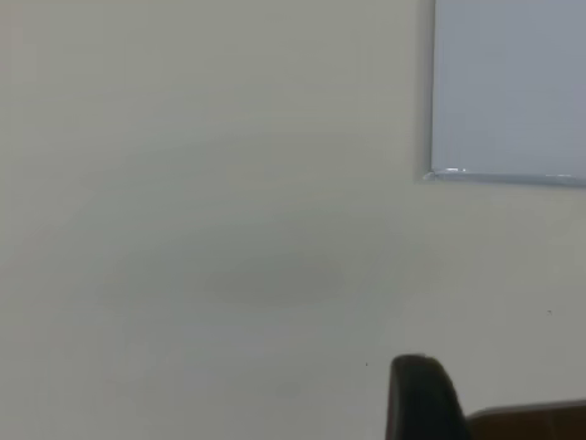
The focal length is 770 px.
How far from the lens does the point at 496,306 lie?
477mm

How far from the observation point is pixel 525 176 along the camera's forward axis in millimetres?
514

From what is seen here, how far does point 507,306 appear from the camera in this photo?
477mm

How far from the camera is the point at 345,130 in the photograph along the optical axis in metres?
0.530

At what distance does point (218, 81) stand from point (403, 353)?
231mm

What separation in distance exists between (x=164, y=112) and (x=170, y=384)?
192 millimetres

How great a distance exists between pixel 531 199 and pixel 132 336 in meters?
0.269

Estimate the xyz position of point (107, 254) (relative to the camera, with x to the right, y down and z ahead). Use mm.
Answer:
(-119, 22, 491)

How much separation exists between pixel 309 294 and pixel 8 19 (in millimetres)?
308

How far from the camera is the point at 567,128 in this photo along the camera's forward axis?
528 millimetres

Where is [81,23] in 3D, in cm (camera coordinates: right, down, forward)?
(-15.6, -14.5, 56.9)

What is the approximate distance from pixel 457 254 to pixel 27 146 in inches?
11.66

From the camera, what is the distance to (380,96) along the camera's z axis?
54.0 cm

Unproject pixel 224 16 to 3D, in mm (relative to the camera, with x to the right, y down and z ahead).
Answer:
(-51, -150, 571)

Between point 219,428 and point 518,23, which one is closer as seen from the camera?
point 219,428

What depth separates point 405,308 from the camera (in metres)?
0.476

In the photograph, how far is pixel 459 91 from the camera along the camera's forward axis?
54.0 cm

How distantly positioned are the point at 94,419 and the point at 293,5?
1.066 ft

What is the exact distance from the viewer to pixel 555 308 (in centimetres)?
47.6
